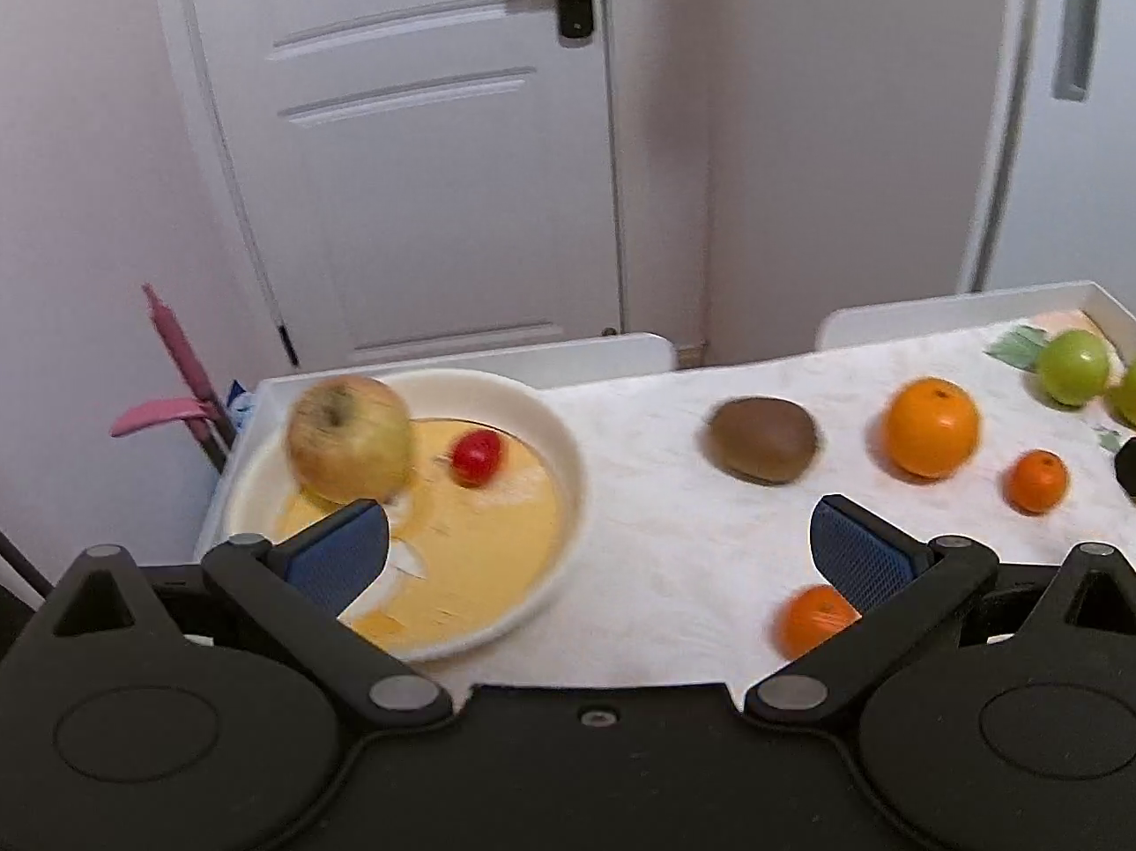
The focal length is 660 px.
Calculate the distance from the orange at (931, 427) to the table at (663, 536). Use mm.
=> 161 mm
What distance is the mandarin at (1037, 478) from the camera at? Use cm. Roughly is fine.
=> 31 cm
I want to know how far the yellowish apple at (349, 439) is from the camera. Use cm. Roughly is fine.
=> 32 cm
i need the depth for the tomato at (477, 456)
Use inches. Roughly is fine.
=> 14 in
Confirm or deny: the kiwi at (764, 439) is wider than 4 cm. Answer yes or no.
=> Yes
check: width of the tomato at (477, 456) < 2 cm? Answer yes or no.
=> No
